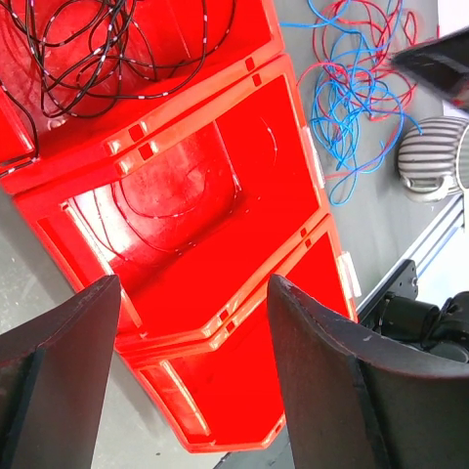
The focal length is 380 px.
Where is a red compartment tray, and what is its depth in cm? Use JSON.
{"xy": [224, 199], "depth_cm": 32.5}
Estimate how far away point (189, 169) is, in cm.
29.9
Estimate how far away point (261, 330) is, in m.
0.366
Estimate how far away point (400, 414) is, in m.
0.054
